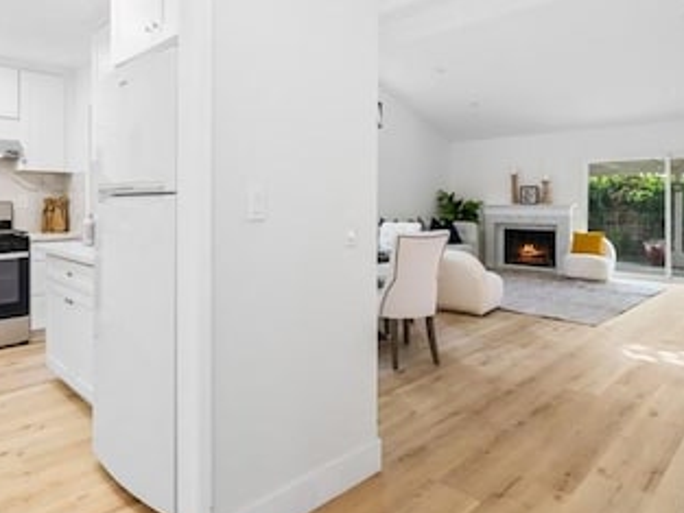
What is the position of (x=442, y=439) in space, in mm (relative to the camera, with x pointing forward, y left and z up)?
(2631, -480, -880)

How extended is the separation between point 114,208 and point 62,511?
1185 mm

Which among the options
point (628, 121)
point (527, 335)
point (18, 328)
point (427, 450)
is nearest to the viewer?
point (427, 450)

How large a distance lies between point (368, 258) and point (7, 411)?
2.25 metres

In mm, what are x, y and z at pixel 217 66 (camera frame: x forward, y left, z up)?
(1545, 416, 635)

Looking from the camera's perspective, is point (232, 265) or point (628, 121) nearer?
point (232, 265)

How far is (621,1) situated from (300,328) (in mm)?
5104

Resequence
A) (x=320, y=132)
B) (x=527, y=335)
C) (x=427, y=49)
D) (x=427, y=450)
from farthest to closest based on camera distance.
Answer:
(x=427, y=49) > (x=527, y=335) > (x=427, y=450) > (x=320, y=132)

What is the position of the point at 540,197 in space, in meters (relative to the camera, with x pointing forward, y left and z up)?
(8.78, -3.38, 1.11)

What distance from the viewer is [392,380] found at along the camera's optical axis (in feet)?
11.3

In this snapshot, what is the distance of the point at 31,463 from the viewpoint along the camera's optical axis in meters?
2.29

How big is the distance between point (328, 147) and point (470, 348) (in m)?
2.69

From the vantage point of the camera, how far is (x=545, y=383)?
343cm

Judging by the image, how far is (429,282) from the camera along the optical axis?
148 inches

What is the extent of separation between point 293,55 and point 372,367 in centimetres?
138

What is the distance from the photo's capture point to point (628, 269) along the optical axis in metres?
8.27

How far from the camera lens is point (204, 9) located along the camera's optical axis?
1.49 m

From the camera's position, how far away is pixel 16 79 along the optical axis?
408 cm

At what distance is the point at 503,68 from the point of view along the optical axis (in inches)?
267

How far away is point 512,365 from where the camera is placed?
376 cm

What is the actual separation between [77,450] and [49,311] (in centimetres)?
118

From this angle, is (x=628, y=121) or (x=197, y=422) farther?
(x=628, y=121)

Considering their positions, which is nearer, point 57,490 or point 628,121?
point 57,490
